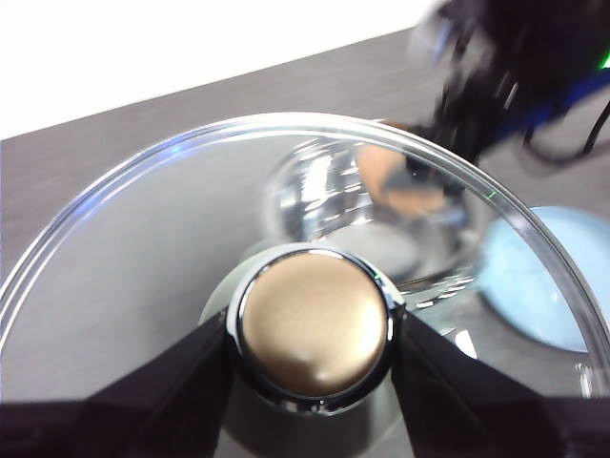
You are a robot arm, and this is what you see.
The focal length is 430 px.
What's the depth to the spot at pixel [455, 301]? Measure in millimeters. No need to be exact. The camera is 413 mm from the spot at pixel [455, 301].
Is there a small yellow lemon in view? no
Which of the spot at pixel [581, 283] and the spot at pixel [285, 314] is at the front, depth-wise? Should be the spot at pixel [285, 314].
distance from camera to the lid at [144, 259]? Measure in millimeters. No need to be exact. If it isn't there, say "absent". Roughly 577 mm from the viewpoint.
